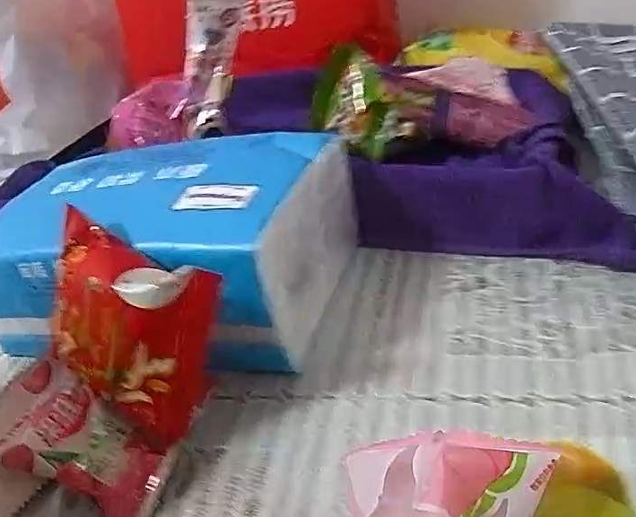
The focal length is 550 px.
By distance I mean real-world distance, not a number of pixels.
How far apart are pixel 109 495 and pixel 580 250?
7.85 inches

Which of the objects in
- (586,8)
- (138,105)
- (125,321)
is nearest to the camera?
(125,321)

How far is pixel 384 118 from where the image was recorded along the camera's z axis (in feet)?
1.006

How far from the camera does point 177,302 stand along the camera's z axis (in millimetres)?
141

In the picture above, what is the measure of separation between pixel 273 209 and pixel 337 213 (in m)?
0.056

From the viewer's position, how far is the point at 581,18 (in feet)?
1.468

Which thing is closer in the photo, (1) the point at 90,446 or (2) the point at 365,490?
(2) the point at 365,490

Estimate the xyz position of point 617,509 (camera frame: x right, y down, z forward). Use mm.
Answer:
(78, 63, 118)

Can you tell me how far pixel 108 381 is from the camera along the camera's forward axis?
0.150 meters

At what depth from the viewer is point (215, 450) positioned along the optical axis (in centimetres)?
16.3

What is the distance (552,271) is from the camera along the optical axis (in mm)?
212

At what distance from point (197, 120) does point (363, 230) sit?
0.457ft

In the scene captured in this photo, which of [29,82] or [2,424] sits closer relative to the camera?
[2,424]

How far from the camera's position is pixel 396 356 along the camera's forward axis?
0.605ft

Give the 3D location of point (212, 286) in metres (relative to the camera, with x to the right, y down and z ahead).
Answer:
(-0.028, 0.007, 0.145)

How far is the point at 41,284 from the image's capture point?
19.1 centimetres

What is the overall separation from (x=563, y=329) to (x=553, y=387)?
0.030 metres

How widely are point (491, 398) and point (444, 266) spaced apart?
76 mm

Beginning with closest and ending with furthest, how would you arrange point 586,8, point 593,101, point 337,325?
point 337,325, point 593,101, point 586,8

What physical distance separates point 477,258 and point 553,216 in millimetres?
37

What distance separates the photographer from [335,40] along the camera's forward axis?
1.354 ft

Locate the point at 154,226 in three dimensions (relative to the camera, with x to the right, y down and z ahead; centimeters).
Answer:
(-5.2, -1.2, 17.2)

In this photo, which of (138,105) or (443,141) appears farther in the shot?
(138,105)
